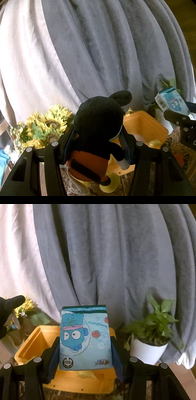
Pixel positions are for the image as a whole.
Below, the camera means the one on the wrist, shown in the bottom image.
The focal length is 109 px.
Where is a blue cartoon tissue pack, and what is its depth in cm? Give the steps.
Pixel: (84, 338)
Edge pixels: (59, 338), (110, 336)
Size in pixels = √((110 − 59)² + (338 − 336)²) = 51 px
True size ≈ 5.1 cm
Depth = focal length × true size / size in pixels = 109 × 5.1 / 51 = 10.9 cm
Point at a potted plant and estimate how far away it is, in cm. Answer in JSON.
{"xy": [152, 330], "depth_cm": 30.3}
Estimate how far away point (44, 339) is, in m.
0.414
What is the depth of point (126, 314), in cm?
47.1
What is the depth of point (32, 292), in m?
0.431
